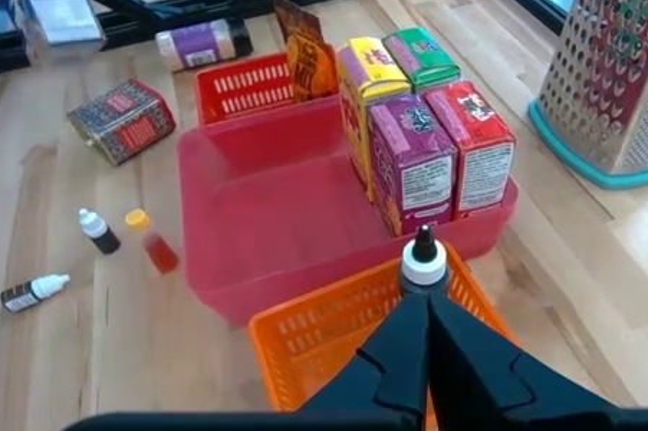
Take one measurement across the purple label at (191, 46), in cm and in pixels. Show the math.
True size ≈ 4.7 cm
Edge pixels: (177, 51), (214, 39)
Apparent size = √((214 - 177)² + (51 - 39)²) = 39 px
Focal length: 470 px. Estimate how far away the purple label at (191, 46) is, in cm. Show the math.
Distance from the camera = focal length × true size / apparent size = 470 × 4.7 / 39 = 56.6 cm
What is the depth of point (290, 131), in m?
0.46
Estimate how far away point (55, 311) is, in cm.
39.0
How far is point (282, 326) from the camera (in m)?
0.33
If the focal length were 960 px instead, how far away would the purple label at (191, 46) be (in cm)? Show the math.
Distance from the camera = focal length × true size / apparent size = 960 × 4.7 / 39 = 115.7 cm
